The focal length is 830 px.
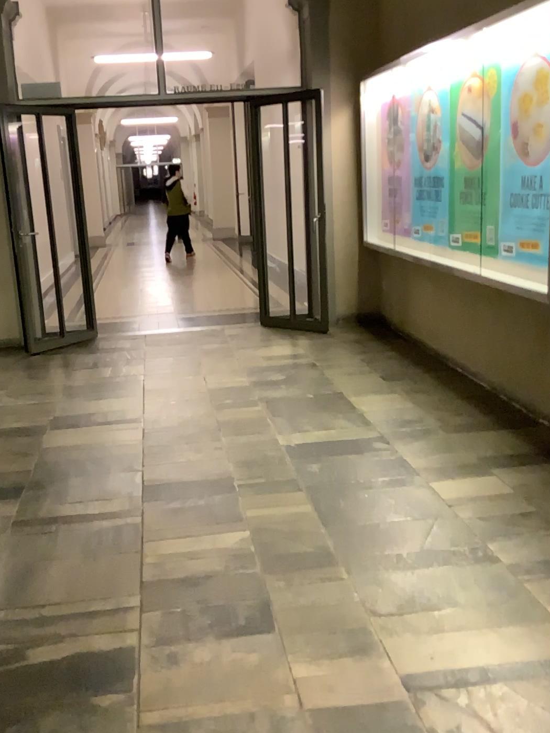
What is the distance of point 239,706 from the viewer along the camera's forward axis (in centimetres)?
233

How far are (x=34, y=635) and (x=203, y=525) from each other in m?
0.97

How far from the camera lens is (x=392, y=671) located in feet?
8.08

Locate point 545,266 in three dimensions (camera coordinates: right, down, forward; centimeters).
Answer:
(134, -49, 417)

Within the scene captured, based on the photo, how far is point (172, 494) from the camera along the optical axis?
12.7 feet

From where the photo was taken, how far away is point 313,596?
291cm

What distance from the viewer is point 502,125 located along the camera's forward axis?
15.9 feet

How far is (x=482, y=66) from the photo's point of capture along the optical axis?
494cm

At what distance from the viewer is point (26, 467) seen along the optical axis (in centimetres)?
430

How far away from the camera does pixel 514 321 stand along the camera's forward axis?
4755 mm

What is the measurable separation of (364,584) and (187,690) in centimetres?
82

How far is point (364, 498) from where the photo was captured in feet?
12.3

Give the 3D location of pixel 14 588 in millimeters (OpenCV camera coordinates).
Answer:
(-957, 819, 3025)

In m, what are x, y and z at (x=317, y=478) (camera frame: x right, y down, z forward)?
(0.20, 0.54, 4.00)
